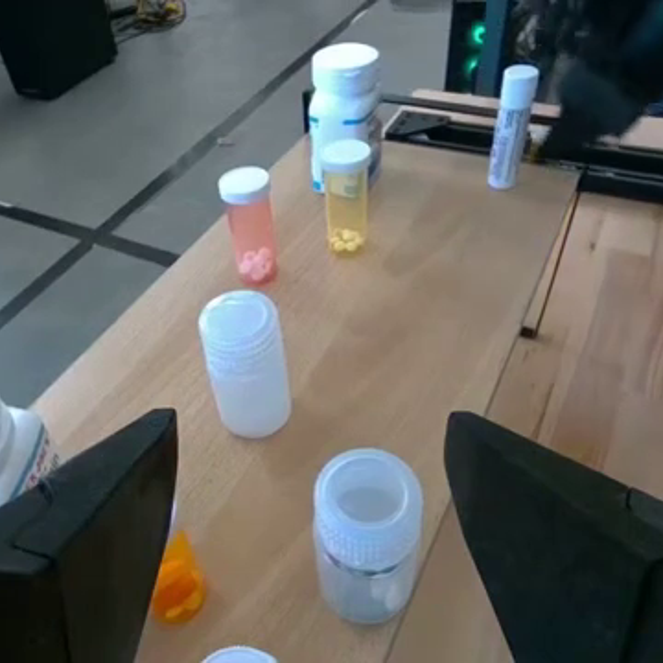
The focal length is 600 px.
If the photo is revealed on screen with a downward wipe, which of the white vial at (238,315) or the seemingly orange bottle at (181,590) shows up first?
the white vial
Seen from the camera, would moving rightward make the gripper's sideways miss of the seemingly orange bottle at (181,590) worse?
yes
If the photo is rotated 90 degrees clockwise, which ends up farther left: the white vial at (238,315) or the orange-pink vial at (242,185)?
the white vial
